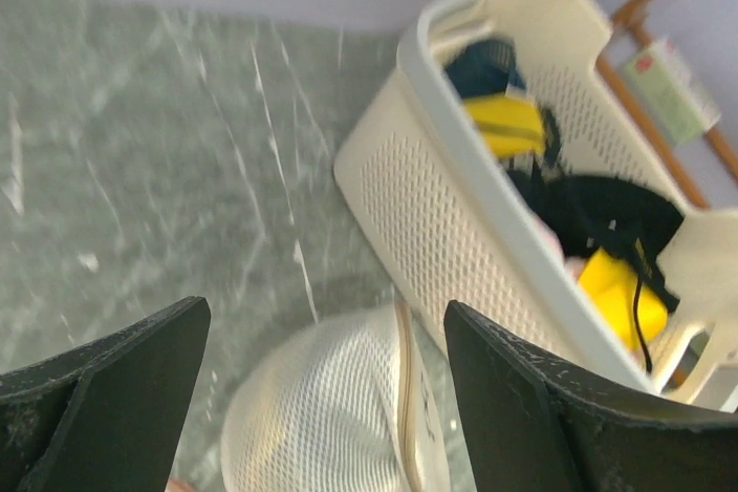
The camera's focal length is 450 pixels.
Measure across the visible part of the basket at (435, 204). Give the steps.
True size ≈ 29.7 cm
Opposite edges: (422, 320), (654, 155)
Apparent size = √((654 - 422)² + (320 - 155)²) = 285 px
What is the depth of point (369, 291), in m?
0.460
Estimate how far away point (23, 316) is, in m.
0.331
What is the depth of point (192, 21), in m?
0.478
